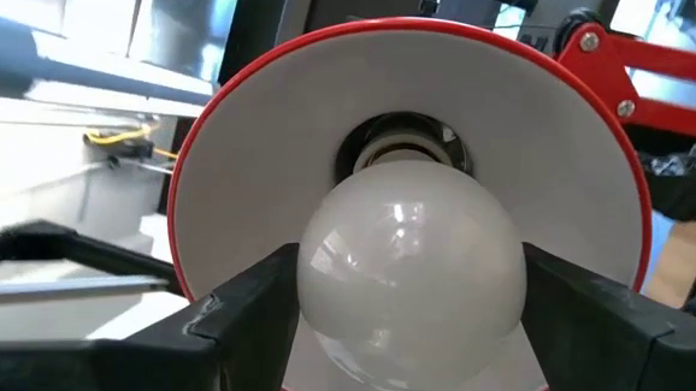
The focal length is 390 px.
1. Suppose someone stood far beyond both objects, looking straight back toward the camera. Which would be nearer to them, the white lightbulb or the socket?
the socket
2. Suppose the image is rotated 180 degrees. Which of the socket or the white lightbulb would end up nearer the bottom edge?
the socket
